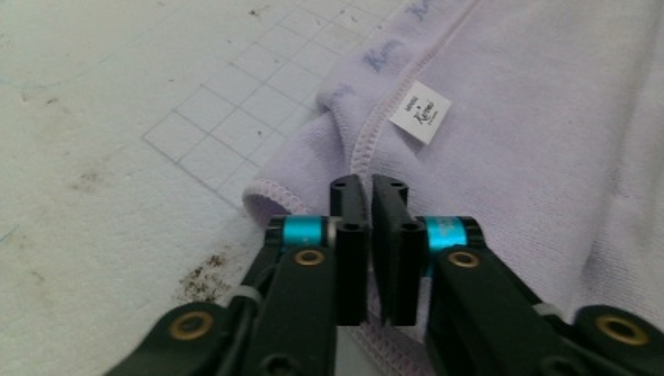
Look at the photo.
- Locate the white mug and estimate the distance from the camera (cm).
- I can't answer that: there isn't a white mug in the photo.
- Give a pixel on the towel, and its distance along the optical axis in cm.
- 534,157, 14.6 cm
